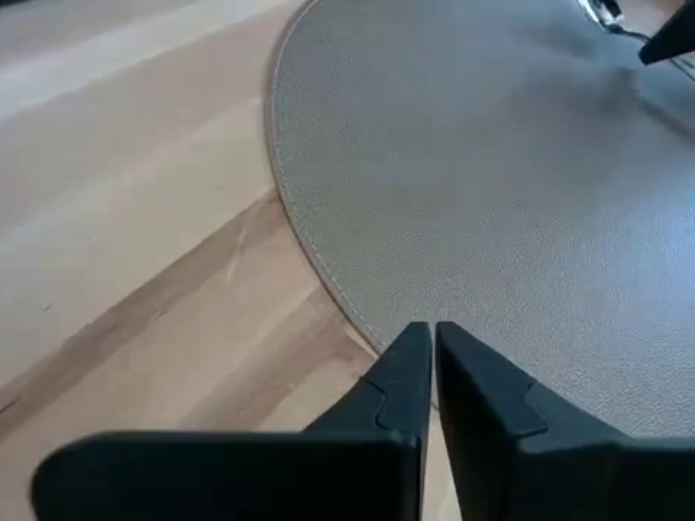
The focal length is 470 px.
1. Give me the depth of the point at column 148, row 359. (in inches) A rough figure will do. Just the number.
6
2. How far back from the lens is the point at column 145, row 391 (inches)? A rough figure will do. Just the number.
6
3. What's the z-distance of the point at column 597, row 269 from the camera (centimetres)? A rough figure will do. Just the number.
22
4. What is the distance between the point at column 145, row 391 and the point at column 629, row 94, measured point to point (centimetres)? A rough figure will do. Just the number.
35
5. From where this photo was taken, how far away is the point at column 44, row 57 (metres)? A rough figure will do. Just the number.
0.21
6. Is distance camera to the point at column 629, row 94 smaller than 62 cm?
yes
